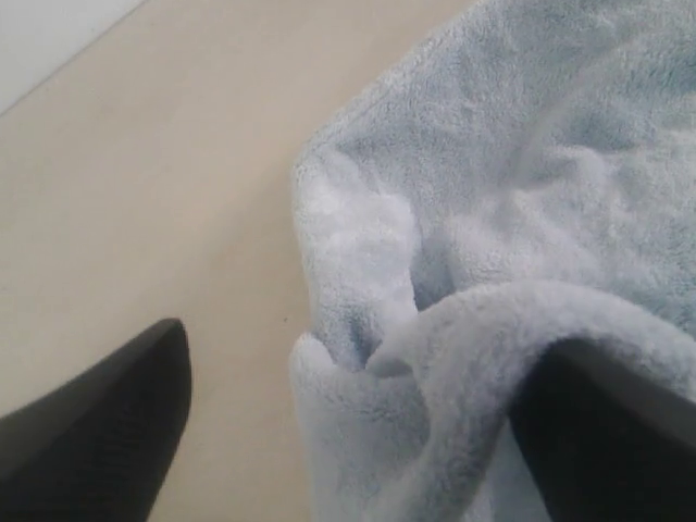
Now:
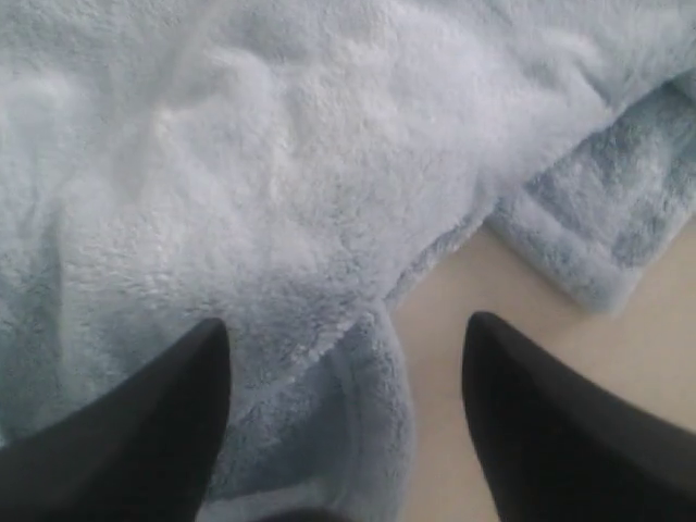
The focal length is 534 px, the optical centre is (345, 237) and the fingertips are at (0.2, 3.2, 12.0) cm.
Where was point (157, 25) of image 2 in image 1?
[505, 129]
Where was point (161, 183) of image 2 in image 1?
[523, 234]
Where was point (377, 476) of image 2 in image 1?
out of view
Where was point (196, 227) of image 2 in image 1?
[552, 257]
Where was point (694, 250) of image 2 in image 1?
out of view
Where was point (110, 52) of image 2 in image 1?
[470, 149]
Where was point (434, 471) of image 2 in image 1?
out of view
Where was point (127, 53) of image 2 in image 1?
[482, 150]
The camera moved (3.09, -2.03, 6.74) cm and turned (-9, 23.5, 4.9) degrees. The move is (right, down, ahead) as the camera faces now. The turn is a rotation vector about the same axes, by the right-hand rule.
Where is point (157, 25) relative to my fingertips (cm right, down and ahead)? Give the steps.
Same point in image 1: (505, 129)
Lens distortion: small
With the camera's turn undone = (505, 129) rotated by (9, -23.5, -4.9) degrees = (269, 38)
Parallax in x = 269 − 157 = 112 px
Pixels from centre = 269 − 345 = -76 px
Depth = (focal length × move right − pixels from centre × move ahead) / parallax = (534 × 3.09 − (-76) × 6.74) / 112 = (1650.06 − (-512.24)) / 112 = 2162.3 / 112 = 19.3 cm
Right of the camera = (x − centre x) × depth / focal length = (157 − 345) × 19.3 / 534 = -6.8 cm
Down from the camera = (y − centre y) × depth / focal length = (25 − 237) × 19.3 / 534 = -7.7 cm
Offset = (right, down, depth) − fingertips = (-6.8, -7.7, 19.3) − (0.2, 3.2, 12.0) = (-7.0, -10.9, 7.3) cm
Between the fingers? no
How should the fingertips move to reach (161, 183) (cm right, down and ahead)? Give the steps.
Same point in image 1: (523, 234)
Lens distortion: small
With the camera's turn undone = (523, 234) rotated by (9, -23.5, -4.9) degrees = (294, 145)
Parallax in x = 294 − 161 = 133 px
Pixels from centre = 294 − 345 = -51 px
Depth = (focal length × move right − pixels from centre × move ahead) / parallax = (534 × 3.09 − (-51) × 6.74) / 133 = (1650.06 − (-343.74)) / 133 = 1993.8 / 133 = 15.0 cm
Right of the camera = (x − centre x) × depth / focal length = (161 − 345) × 15.0 / 534 = -5.2 cm
Down from the camera = (y − centre y) × depth / focal length = (183 − 237) × 15.0 / 534 = -1.5 cm
Offset = (right, down, depth) − fingertips = (-5.2, -1.5, 15.0) − (0.2, 3.2, 12.0) = (-5.4, -4.7, 3.0) cm
Between the fingers? no
